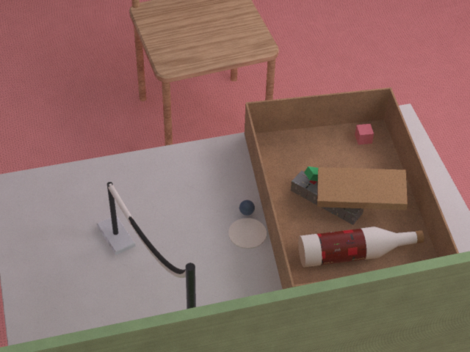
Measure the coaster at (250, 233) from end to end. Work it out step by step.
Physical span: about 9.3 cm
Edge pixels: (228, 233), (266, 233)
Apparent span = 266 - 228 = 38 px
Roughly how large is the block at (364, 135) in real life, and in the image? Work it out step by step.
Physical span: about 5.4 cm
Edge pixels: (364, 124), (364, 144)
Apparent span = 144 - 124 = 20 px
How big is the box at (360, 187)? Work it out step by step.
Physical span: about 21.6 cm
Edge pixels: (318, 187), (406, 189)
Apparent span = sqrt((406 - 318)^2 + (189 - 187)^2) = 88 px
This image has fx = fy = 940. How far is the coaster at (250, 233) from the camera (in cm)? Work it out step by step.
Distance from the camera = focal length * physical span / apparent span = 940 * 9.3 / 38 = 230.1 cm
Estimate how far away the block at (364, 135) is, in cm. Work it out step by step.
Distance from the camera = focal length * physical span / apparent span = 940 * 5.4 / 20 = 253.8 cm
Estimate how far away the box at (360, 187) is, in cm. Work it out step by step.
Distance from the camera = focal length * physical span / apparent span = 940 * 21.6 / 88 = 230.7 cm
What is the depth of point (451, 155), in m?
3.534
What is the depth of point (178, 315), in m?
1.496
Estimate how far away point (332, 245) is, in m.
2.228
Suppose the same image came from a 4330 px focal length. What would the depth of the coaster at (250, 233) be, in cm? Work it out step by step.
Distance from the camera = focal length * physical span / apparent span = 4330 * 9.3 / 38 = 1059.7 cm
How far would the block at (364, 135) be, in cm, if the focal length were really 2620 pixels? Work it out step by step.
Distance from the camera = focal length * physical span / apparent span = 2620 * 5.4 / 20 = 707.4 cm
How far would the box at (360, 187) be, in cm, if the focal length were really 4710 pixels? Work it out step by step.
Distance from the camera = focal length * physical span / apparent span = 4710 * 21.6 / 88 = 1156.1 cm
